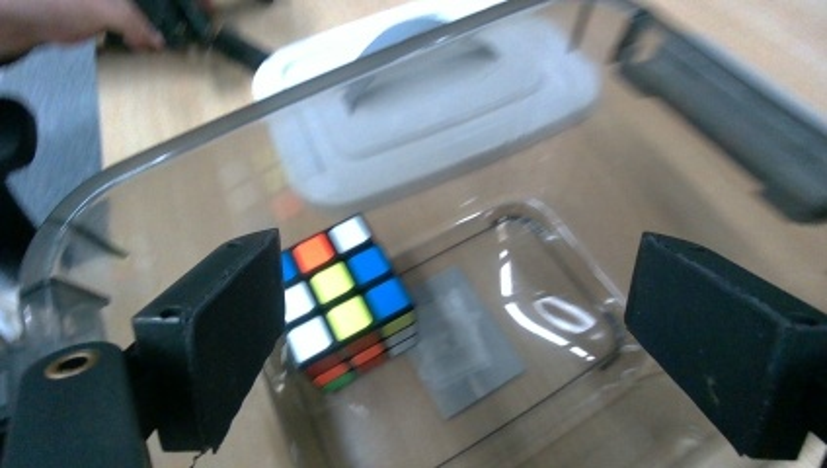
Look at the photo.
Does the multicoloured puzzle cube @ (348, 307) measure less than 3 inches from side to side? Write 1 for yes and 0 for no. -> 1
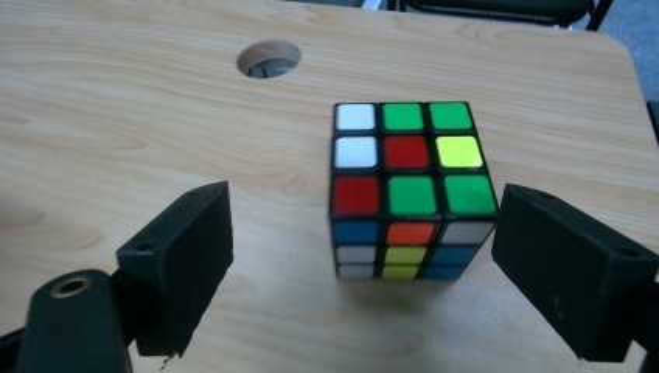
Does the scrambled puzzle cube @ (415, 205) measure less than 4.5 inches from side to side? Write 1 for yes and 0 for no. -> 1
